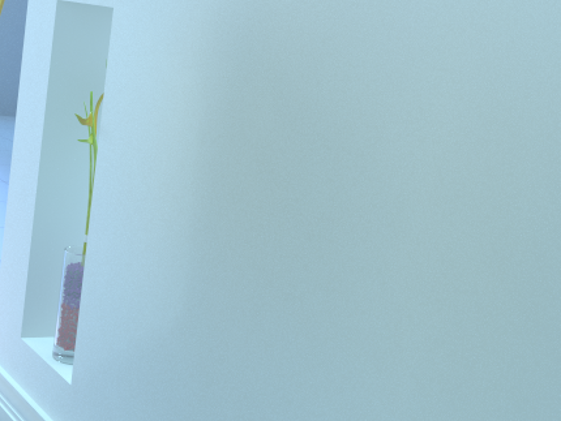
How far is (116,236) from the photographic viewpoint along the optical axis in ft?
4.69

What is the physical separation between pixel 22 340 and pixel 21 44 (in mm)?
4566

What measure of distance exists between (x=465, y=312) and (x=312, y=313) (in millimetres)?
215

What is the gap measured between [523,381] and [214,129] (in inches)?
20.7

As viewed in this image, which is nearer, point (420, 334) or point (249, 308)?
point (420, 334)

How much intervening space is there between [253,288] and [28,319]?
0.69 m

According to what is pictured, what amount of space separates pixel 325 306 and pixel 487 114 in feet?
0.86

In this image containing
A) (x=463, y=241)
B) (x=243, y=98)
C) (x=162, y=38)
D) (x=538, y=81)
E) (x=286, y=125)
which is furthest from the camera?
(x=162, y=38)

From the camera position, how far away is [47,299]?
1.74 metres

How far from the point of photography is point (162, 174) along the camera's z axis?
1.32 meters

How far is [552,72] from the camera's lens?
776 millimetres

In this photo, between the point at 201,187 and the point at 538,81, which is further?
the point at 201,187

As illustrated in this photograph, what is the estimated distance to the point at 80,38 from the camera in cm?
168

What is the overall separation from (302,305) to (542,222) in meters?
0.32

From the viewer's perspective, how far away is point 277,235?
1092mm

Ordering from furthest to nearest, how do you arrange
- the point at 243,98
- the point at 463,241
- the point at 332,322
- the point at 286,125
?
1. the point at 243,98
2. the point at 286,125
3. the point at 332,322
4. the point at 463,241

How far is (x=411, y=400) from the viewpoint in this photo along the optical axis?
35.4 inches

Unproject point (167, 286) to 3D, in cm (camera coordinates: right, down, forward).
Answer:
(-12, 8, 130)

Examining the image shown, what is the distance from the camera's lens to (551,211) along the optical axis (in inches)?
30.4

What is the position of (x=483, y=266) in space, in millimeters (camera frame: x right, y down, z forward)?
(147, 41, 831)

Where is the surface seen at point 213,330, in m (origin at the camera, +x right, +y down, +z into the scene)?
(-0.07, 0.12, 1.20)

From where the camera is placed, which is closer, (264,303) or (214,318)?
(264,303)

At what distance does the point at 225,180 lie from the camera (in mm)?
1187
